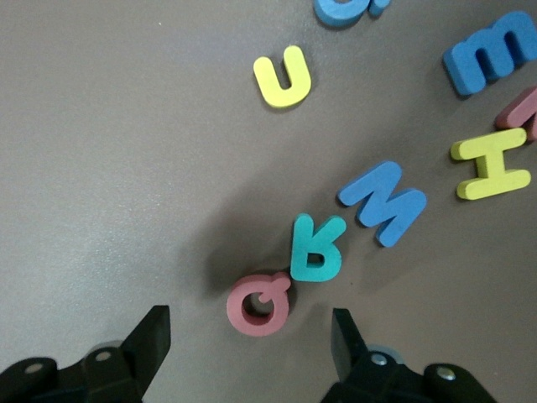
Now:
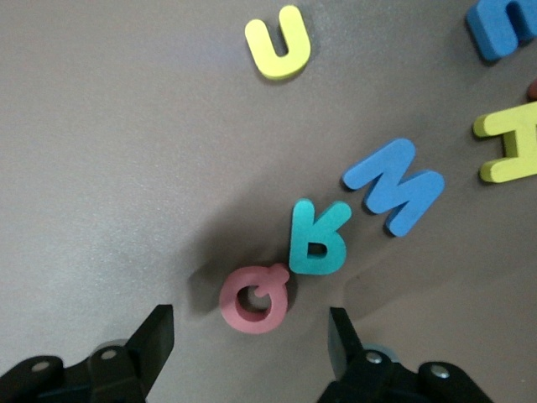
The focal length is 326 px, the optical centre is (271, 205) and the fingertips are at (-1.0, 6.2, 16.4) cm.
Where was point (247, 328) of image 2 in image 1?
[251, 331]
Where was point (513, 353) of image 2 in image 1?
[488, 349]
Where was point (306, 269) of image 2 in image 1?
[306, 277]
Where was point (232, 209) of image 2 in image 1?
[238, 222]
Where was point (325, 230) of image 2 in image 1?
[323, 242]
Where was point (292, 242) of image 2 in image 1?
[293, 252]
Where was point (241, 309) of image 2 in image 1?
[246, 314]
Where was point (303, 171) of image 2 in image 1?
[303, 189]
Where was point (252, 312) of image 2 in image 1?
[256, 316]
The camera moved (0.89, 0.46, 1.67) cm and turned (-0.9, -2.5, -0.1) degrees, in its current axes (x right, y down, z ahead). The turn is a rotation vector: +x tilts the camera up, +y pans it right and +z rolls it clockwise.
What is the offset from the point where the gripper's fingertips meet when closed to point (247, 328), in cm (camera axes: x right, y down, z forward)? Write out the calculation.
Same point in image 1: (251, 331)
Lens distortion: small
With the camera's turn undone = (251, 331) rotated by (0.9, 2.5, 0.1) degrees = (265, 325)
Disparity in x = 265 - 247 = 18 px
Pixels from centre = 265 - 271 = -6 px
Depth = (focal length × move right - pixels from centre × move ahead) / disparity = (326 × 0.89 - (-6) × 1.67) / 18 = (290.14 - (-10.02)) / 18 = 300.16 / 18 = 16.7 cm
Right of the camera = (x - centre x) × depth / focal length = (247 - 271) × 16.7 / 326 = -1.2 cm
Down from the camera = (y - centre y) × depth / focal length = (328 - 205) × 16.7 / 326 = 6.3 cm
From the fingertips = (right, down, depth) - fingertips = (-1.2, 6.3, 16.7) - (-1.0, 6.2, 16.4) = (-0.2, 0.1, 0.3) cm
Is that point where the fingertips would close? yes
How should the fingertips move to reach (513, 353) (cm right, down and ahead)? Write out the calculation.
Same point in image 1: (488, 349)
Lens distortion: small
With the camera's turn undone = (488, 349) rotated by (0.9, 2.5, 0.1) degrees = (507, 348)
Disparity in x = 507 - 513 = -6 px, too small to triangulate
Depth by eye ≈ 16.0 cm
Right of the camera ≈ 12.0 cm
Down from the camera ≈ 7.4 cm
From the fingertips = (right, down, depth) - fingertips = (12.0, 7.4, 16.0) - (-1.0, 6.2, 16.4) = (13.0, 1.2, -0.4) cm
Is that point where the fingertips would close? no
